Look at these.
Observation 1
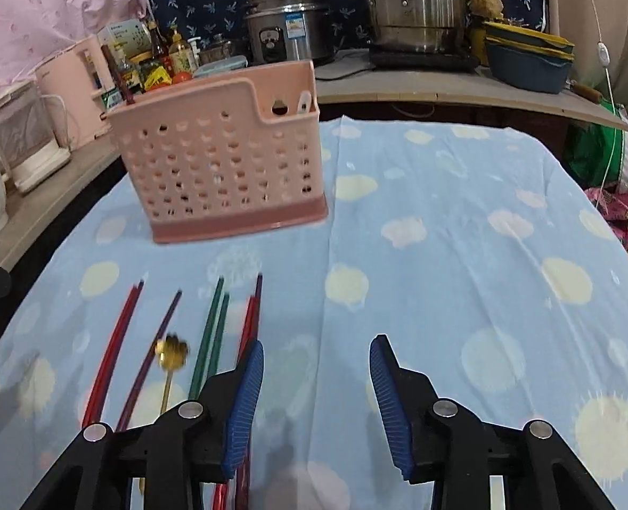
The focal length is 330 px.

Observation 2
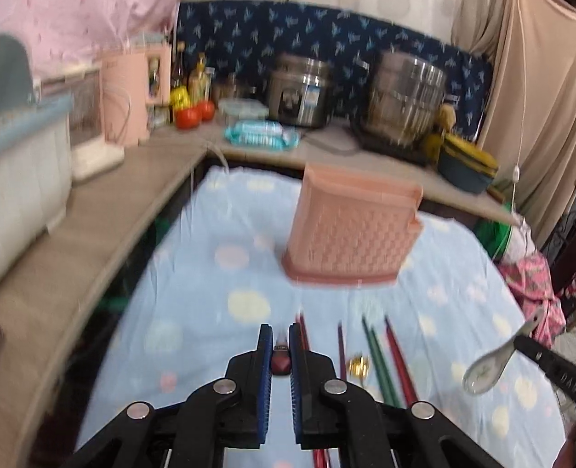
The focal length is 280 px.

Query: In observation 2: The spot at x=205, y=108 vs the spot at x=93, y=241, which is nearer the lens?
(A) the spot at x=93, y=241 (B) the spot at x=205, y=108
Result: A
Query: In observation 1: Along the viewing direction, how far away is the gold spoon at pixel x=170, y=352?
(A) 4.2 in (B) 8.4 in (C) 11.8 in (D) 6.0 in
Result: B
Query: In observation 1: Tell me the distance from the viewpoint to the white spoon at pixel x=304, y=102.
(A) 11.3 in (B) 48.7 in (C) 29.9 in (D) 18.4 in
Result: A
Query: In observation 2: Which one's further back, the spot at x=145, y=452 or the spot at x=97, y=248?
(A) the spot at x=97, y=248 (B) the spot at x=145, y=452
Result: A
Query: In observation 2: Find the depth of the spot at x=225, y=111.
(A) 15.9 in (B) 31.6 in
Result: B
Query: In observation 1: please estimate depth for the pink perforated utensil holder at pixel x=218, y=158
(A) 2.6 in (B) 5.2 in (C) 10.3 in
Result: C
